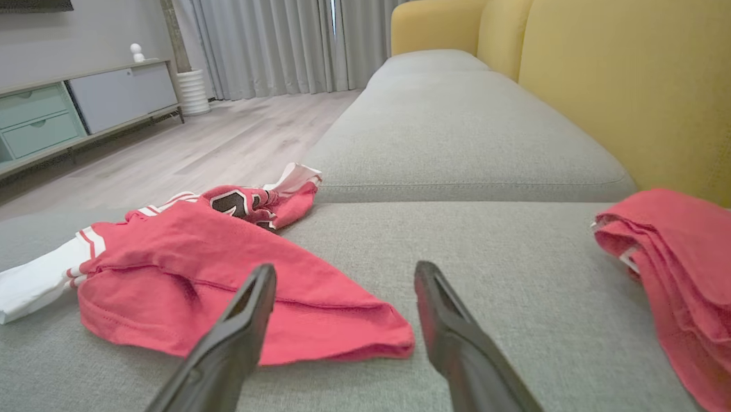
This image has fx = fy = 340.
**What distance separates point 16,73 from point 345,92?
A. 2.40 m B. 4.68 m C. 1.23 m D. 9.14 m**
A

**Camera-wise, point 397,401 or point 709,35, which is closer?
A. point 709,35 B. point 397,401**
B

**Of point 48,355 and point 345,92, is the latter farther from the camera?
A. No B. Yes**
B

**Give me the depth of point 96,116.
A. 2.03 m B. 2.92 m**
A

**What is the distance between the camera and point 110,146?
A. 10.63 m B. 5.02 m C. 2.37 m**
C

